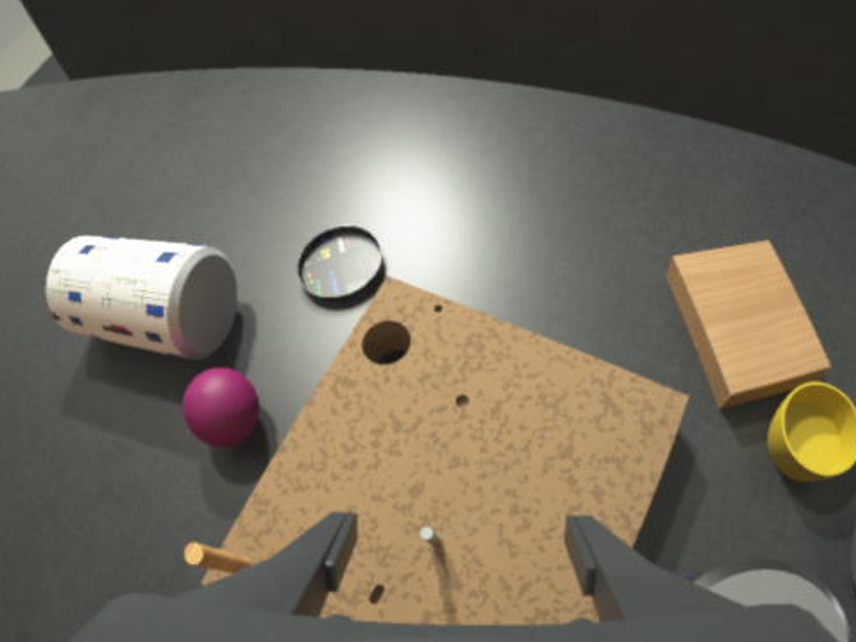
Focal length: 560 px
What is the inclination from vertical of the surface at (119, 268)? 87 deg
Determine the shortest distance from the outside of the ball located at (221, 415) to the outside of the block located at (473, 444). 3 cm
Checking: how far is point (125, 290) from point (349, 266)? 14 cm
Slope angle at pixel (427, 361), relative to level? 0 deg
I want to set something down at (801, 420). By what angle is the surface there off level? 0 deg
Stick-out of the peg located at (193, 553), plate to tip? 5 cm
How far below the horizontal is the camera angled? 59 deg
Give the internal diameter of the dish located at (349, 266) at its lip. 5 cm
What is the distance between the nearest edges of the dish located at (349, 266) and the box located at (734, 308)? 17 cm
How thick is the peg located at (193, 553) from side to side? 1 cm
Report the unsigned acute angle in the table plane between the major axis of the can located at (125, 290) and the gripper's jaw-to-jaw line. 12 deg
